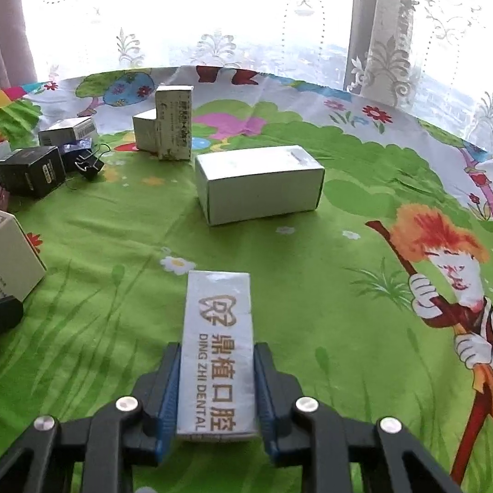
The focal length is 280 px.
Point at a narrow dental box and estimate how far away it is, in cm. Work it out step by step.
Position in the image: (219, 355)
Edges: (180, 355), (253, 355)
Size in pixels = 253 − 180 = 73 px
Physical size ≈ 3.0 cm
Distance from the camera = focal length × physical size / size in pixels = 280 × 3.0 / 73 = 11.5 cm
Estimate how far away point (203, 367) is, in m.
0.11
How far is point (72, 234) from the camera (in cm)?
19.4
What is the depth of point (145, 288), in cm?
15.9
